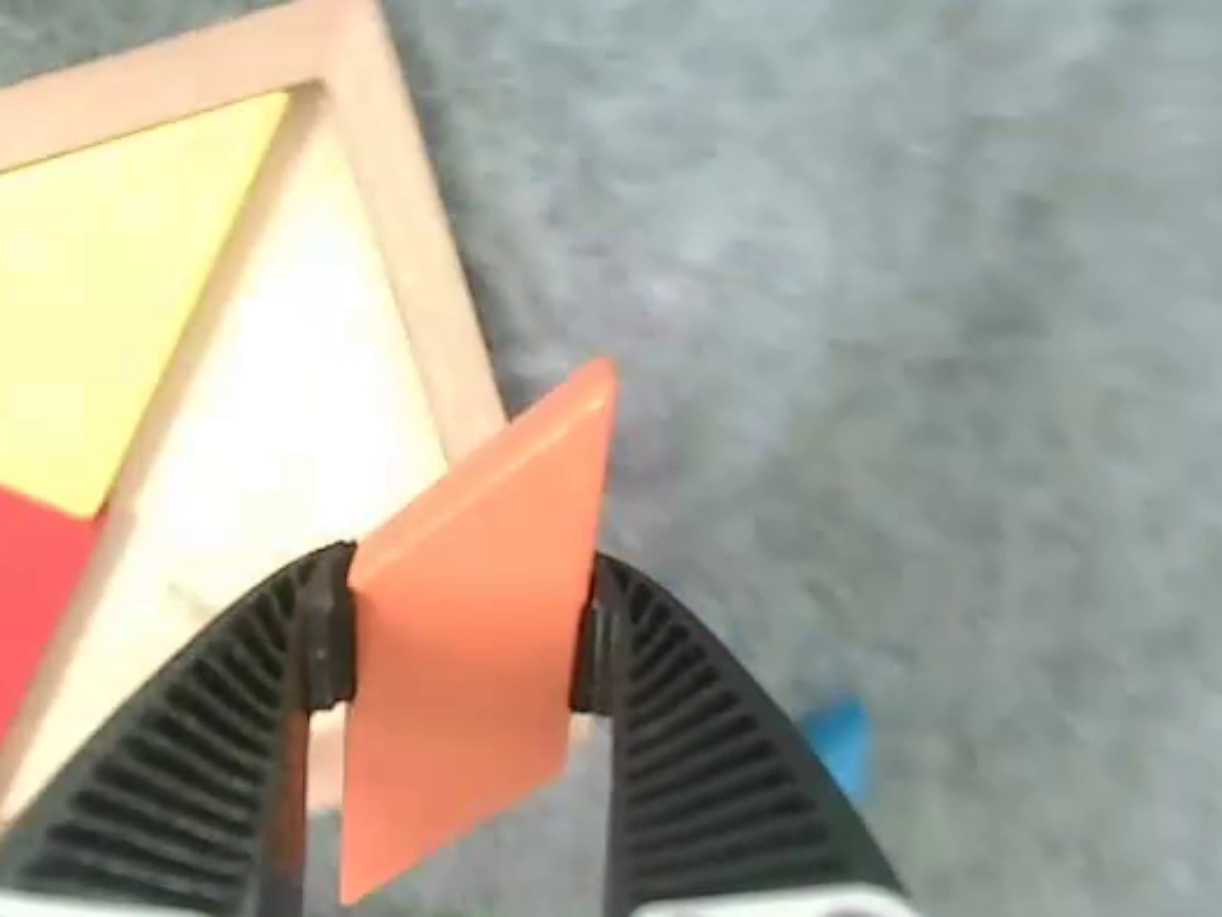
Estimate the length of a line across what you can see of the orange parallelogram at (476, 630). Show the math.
Real size ~ 2.7 cm
Opposite edges: (355, 615), (576, 644)
Apparent size = sqrt((576 - 355)**2 + (644 - 615)**2) = 223 px
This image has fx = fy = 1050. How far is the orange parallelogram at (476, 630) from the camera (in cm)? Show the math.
Depth = focal length * real size / apparent size = 1050 * 2.7 / 223 = 12.7 cm
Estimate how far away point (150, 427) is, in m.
0.165
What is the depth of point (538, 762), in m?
0.135
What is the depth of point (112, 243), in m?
0.151
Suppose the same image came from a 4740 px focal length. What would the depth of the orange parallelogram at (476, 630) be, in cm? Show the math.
Depth = focal length * real size / apparent size = 4740 * 2.7 / 223 = 57.4 cm
